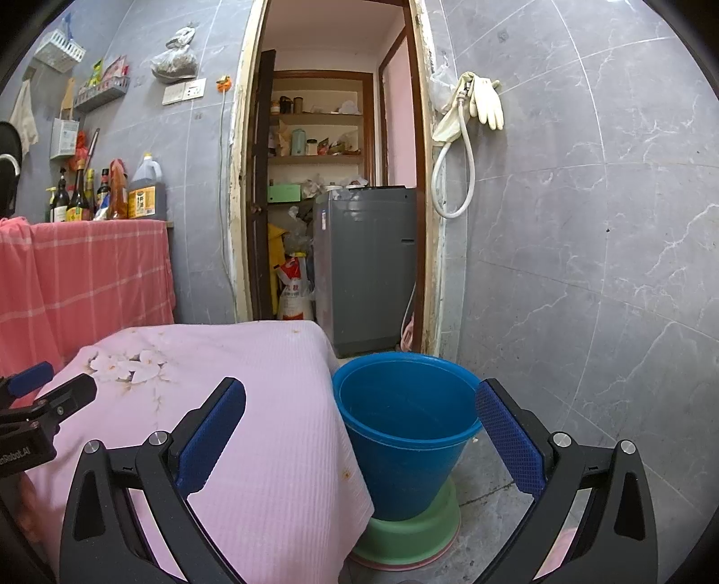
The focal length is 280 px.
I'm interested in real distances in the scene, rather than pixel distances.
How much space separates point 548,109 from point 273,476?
0.906m

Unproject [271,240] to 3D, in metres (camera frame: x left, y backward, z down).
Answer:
(0.556, -1.711, -0.387)

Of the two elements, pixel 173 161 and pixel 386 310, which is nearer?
pixel 173 161

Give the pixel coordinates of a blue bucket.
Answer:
[405,431]

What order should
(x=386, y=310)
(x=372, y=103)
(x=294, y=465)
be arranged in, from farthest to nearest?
(x=372, y=103) → (x=386, y=310) → (x=294, y=465)

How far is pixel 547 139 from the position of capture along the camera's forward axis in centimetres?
50.6

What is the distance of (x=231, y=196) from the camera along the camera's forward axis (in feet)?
2.619

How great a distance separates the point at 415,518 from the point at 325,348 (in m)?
0.389

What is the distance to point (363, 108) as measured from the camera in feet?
6.185

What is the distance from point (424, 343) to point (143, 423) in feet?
3.433

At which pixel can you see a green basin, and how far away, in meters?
(405, 535), 0.380 meters

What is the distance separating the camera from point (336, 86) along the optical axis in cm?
184.1

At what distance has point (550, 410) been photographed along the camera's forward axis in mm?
576

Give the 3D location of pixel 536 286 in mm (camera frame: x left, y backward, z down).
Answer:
(-499, -649, -37)

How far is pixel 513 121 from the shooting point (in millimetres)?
609

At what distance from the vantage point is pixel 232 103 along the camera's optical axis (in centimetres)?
70.2

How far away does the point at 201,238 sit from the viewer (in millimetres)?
800

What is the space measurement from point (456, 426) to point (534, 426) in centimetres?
47.6
